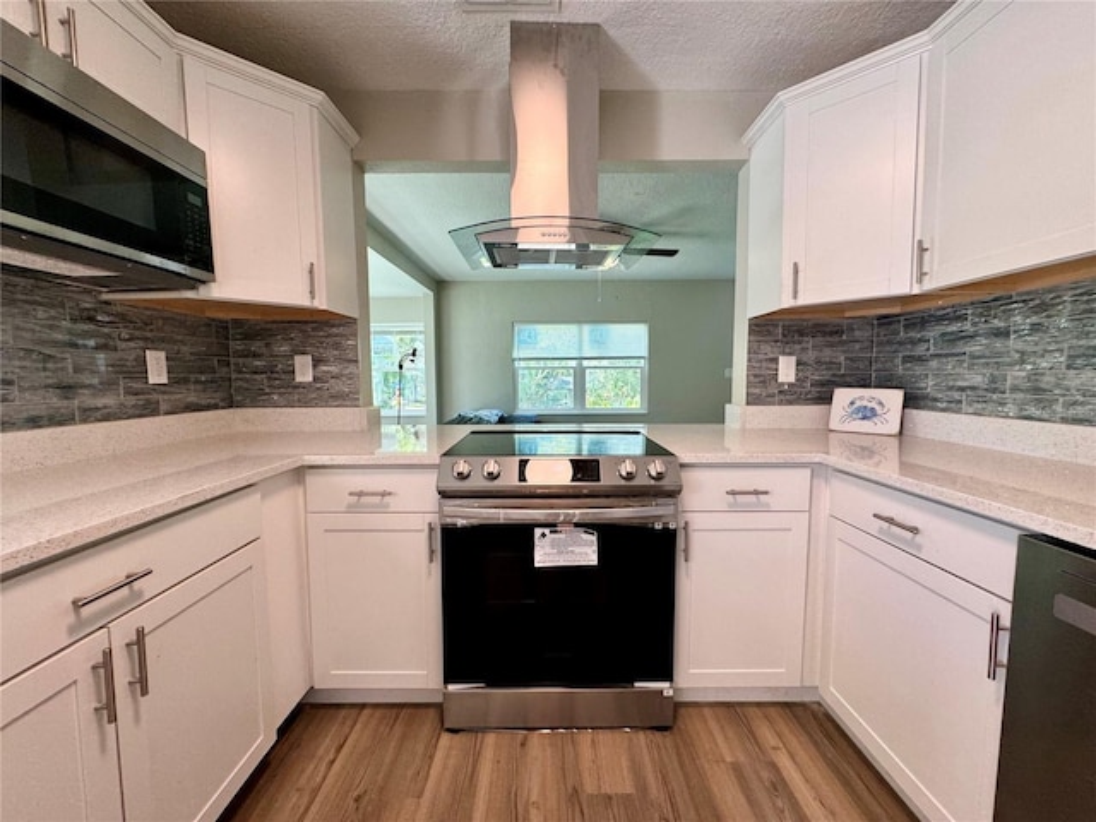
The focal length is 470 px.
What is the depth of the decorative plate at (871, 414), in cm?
195.1
